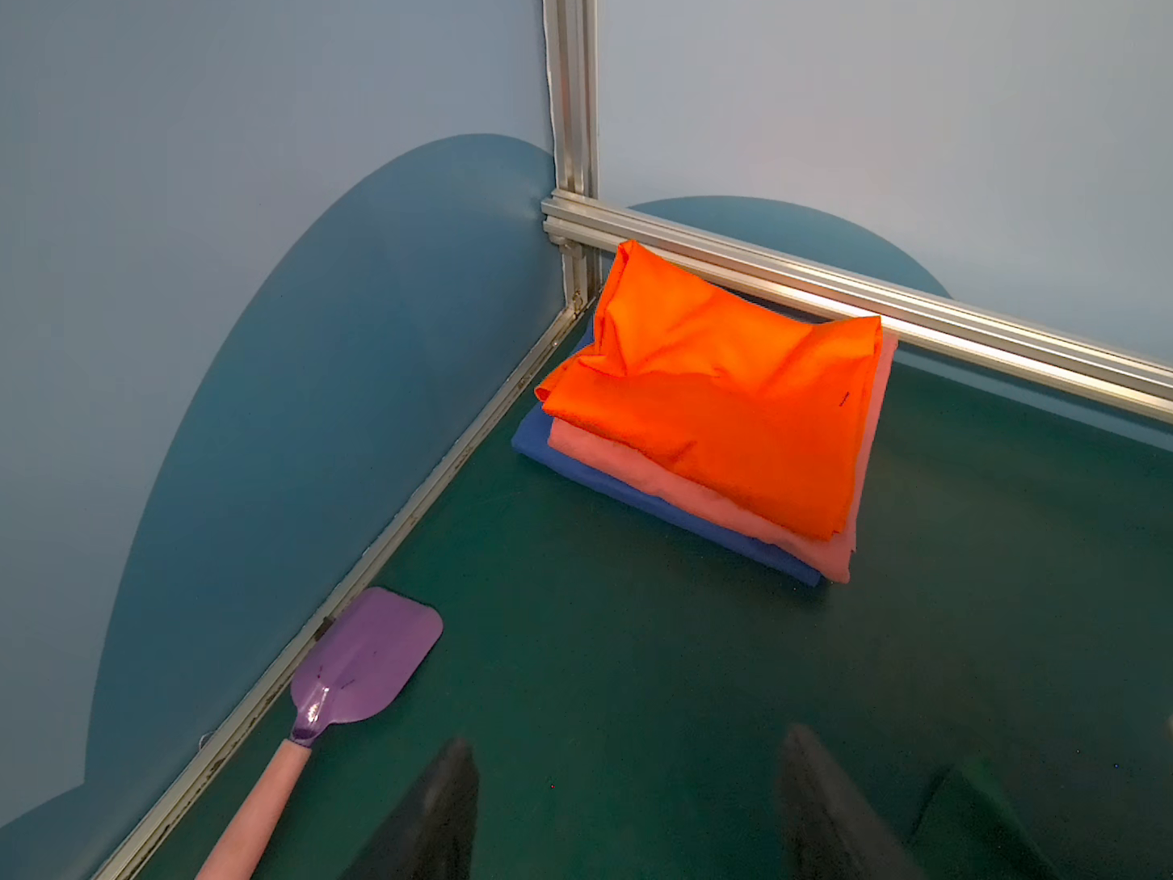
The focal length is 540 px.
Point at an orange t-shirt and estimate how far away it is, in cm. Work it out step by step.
Pixel: (732, 389)
Edges: (586, 347), (861, 433)
Apparent span = √((861 - 586)² + (433 - 347)²) = 288 px
Actual span ≈ 19.9 cm
Depth = focal length · actual span / apparent span = 540 · 19.9 / 288 = 37.3 cm
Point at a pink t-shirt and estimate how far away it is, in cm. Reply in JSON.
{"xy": [624, 464], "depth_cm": 39.3}
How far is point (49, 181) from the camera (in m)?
0.21
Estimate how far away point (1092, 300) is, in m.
0.43
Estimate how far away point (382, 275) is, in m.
0.36
